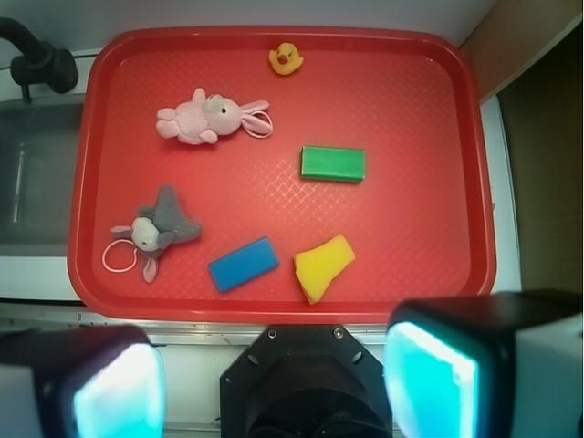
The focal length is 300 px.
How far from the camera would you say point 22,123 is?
33.4 centimetres

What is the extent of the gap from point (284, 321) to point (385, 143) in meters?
0.213

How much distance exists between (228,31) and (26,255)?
1.107 feet

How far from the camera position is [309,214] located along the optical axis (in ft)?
1.022

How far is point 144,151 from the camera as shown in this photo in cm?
32.0

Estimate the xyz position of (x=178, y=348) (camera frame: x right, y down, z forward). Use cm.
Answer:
(-9.9, 12.5, 29.6)

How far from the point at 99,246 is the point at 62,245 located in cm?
5.1

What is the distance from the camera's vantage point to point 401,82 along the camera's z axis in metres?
0.329

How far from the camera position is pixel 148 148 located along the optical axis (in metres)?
0.320

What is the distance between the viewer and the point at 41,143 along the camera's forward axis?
0.331 metres

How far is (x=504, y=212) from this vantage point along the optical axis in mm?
317

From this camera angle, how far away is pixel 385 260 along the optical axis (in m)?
0.306

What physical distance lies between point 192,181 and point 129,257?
0.336ft

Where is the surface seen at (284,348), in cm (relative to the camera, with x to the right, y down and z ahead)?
(0.6, 11.4, 27.4)

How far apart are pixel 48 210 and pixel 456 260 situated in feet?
1.474

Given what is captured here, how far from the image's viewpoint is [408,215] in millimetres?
313

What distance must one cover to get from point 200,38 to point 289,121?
0.139 m

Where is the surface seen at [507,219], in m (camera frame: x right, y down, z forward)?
(0.254, -0.004, 0.317)
